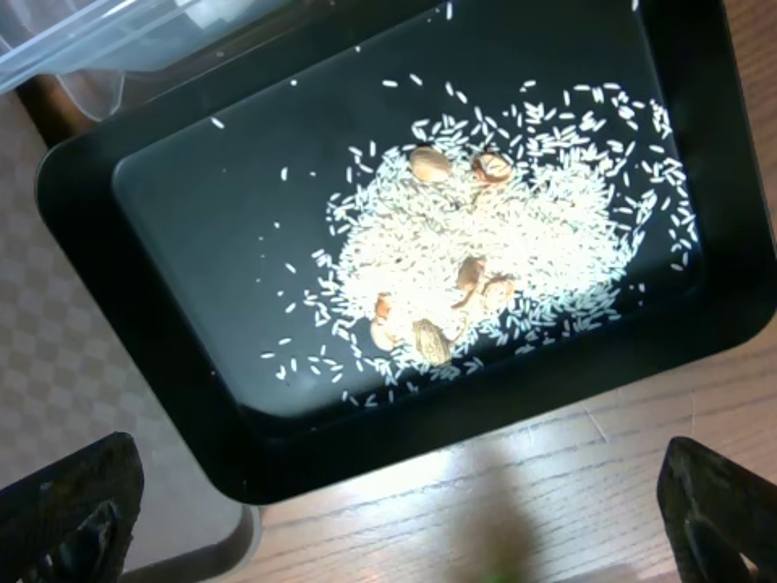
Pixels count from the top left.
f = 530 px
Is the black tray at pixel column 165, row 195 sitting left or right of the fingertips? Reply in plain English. The black tray? left.
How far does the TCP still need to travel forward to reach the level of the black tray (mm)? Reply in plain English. It's 172 millimetres.
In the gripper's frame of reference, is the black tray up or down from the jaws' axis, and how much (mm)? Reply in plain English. Move 8 millimetres up.
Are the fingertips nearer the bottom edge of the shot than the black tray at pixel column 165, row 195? Yes.
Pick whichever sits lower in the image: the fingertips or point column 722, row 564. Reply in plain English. Point column 722, row 564 is lower in the image.
